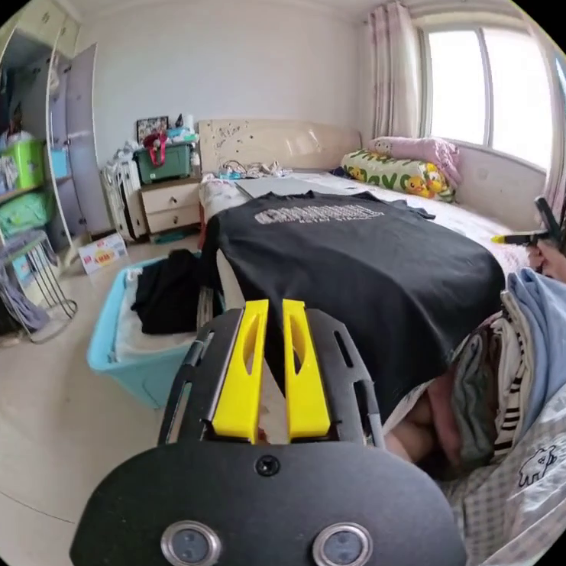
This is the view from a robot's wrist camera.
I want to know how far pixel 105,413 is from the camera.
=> 0.59m
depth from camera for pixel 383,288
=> 0.27m
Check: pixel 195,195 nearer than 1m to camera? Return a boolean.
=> false
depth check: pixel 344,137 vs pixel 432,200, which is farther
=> pixel 344,137
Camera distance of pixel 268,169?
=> 2.17m
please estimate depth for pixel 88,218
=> 2.10m
